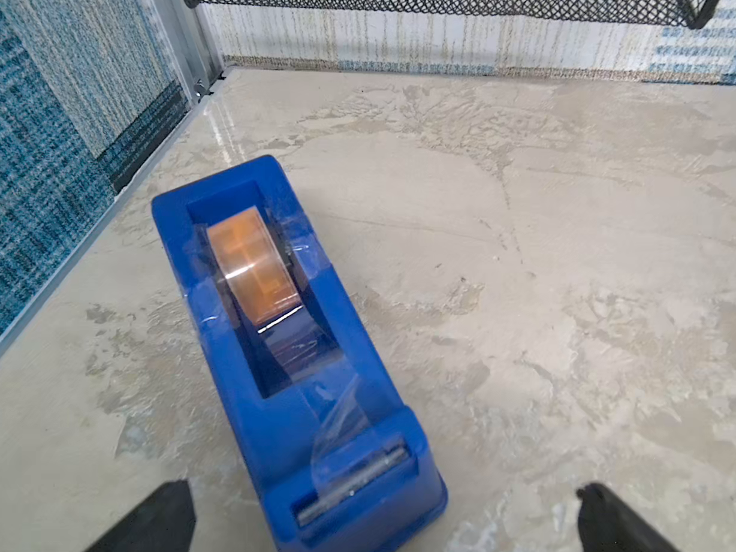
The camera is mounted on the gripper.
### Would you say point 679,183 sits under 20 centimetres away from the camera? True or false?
false

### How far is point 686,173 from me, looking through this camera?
26.4 centimetres

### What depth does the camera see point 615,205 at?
25.1 centimetres

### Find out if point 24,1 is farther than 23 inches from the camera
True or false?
false

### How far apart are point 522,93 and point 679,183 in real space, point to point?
14.2 centimetres

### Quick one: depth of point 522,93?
34.0 centimetres

